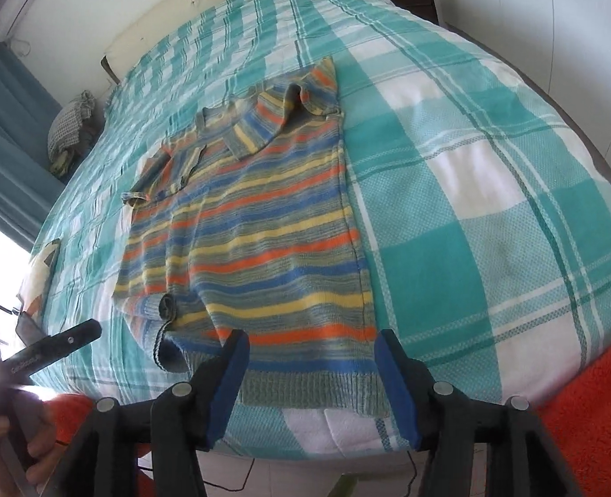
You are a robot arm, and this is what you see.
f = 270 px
Work out whether point 168,165 or point 192,62 is the more distant one. Tell me briefly. -> point 192,62
Can you see the hem? -> yes
Give the depth of point 467,203 relative to the camera. No need to be exact. Answer in a sentence. -> It's roughly 20 centimetres from the lens.
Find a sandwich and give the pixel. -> I can't tell, because I don't see any sandwich.
